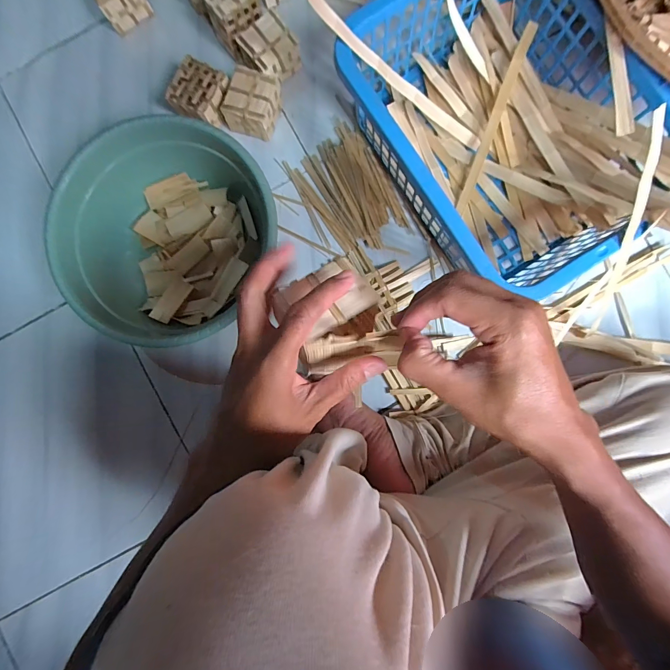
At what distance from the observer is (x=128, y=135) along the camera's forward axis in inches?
17.69

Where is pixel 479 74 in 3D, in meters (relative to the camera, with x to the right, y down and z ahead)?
(0.214, -0.386, 0.510)

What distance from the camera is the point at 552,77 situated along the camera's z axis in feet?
1.653

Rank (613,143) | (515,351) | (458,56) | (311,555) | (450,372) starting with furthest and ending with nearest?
(458,56) → (613,143) → (450,372) → (515,351) → (311,555)

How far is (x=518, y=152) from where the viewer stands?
520 millimetres

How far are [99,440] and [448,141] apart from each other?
723 millimetres

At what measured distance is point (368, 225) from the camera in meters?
0.535

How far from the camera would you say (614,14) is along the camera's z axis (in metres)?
0.383

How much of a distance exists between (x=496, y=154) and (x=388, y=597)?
0.591 meters

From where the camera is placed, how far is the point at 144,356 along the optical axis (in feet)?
1.795

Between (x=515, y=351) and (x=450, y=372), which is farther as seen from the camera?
(x=450, y=372)

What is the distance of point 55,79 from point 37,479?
0.647 m

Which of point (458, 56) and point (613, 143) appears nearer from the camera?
point (613, 143)

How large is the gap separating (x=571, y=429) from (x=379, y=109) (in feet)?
1.293

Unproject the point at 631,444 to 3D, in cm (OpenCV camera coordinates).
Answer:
(34.8, 12.8, 40.4)

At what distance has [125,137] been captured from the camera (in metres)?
0.450

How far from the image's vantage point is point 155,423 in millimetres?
551

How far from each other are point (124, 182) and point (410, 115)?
0.433m

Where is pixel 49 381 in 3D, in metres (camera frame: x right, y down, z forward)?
(-0.458, 0.075, 0.553)

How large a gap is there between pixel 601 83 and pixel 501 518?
0.565 metres

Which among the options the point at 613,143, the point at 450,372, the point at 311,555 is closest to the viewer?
the point at 311,555

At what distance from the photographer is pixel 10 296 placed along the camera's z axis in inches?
21.74

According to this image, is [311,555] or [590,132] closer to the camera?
[311,555]
